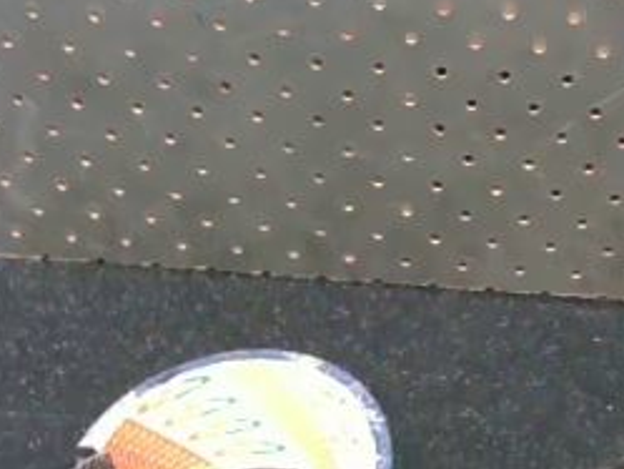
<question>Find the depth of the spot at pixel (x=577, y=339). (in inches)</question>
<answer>I'd estimate 13.4 in.</answer>
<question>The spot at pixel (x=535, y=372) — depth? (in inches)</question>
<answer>It's about 12.9 in away.</answer>
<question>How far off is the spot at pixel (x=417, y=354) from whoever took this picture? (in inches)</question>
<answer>13.5 in, roughly.</answer>
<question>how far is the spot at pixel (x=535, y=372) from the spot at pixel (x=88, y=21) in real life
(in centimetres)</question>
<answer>About 23.3 cm, straight-line.</answer>
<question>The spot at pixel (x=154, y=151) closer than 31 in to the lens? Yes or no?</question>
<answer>Yes</answer>
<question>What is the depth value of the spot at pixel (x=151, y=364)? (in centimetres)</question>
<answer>35.4 cm from the camera.</answer>
